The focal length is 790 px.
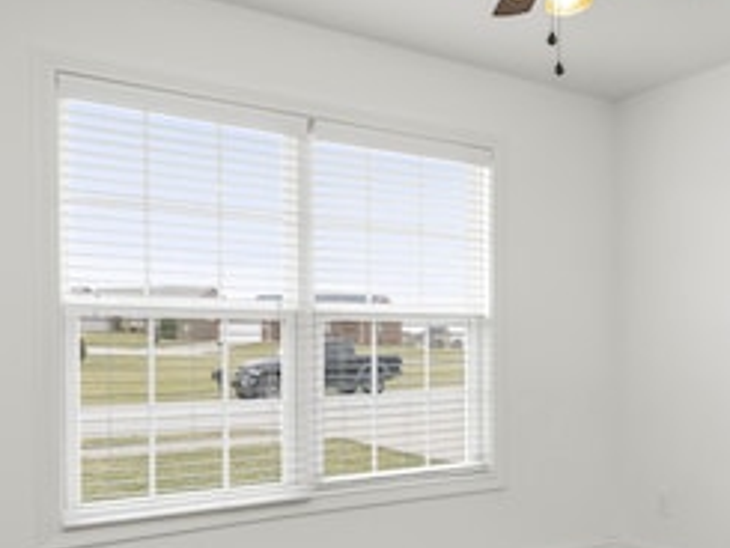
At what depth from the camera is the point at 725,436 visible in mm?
3781

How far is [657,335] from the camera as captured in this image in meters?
4.23

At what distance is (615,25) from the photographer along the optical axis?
3548mm

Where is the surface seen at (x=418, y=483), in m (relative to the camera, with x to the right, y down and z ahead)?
(0.28, 1.05, 3.84)

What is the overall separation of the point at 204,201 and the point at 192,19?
0.73 metres

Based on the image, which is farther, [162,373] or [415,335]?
[415,335]

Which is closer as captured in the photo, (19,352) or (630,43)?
(19,352)

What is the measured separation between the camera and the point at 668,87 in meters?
4.30

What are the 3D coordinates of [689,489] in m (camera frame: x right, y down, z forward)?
(1.75, 1.16, 3.95)

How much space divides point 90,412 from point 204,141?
3.91 feet

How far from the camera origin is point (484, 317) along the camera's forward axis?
163 inches

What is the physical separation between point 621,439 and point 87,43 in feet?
10.8

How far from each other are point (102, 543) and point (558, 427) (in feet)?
7.76

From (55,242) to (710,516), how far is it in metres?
3.29

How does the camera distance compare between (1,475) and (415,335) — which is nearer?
(1,475)

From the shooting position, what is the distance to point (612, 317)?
452cm

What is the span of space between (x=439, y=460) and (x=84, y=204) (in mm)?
1999

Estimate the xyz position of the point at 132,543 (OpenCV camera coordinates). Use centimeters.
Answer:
(-89, 108, 323)

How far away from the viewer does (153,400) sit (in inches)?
133

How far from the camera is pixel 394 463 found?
12.6 feet

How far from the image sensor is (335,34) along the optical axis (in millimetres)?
3831
